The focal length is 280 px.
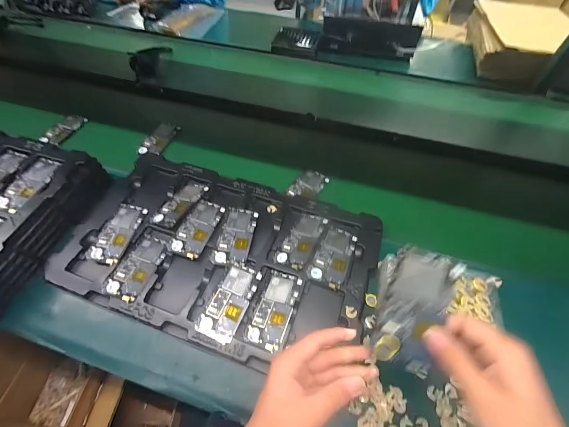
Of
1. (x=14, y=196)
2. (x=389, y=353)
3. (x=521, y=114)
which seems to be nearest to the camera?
(x=389, y=353)

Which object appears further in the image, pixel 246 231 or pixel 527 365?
pixel 246 231

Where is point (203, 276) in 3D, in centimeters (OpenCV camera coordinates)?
(-14.5, 11.2, 49.6)

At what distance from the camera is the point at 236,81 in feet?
3.48

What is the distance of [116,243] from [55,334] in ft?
0.56

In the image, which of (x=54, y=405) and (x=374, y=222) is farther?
(x=54, y=405)

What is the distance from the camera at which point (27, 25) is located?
107.0 centimetres

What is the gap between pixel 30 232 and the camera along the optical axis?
1.573 feet

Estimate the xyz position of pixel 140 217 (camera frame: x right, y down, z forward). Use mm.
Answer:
(-286, 9, 551)

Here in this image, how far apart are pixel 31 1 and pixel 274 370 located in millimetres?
1823

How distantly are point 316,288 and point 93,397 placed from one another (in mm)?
719

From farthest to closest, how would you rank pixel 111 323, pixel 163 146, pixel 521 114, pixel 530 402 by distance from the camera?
pixel 521 114
pixel 163 146
pixel 111 323
pixel 530 402

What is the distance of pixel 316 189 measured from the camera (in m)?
0.63

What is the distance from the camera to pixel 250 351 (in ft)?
1.39

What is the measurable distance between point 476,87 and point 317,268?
860mm

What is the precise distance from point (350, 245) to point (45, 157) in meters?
0.63

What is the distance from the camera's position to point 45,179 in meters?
0.53

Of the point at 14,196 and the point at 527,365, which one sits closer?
the point at 527,365

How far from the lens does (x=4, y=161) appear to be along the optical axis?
1.819 feet

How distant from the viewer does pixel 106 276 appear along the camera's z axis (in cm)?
48.3

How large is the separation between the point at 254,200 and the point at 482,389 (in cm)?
45.1

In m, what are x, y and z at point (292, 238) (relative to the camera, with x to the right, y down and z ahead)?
(0.016, 0.049, 0.542)

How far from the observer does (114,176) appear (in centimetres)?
63.4
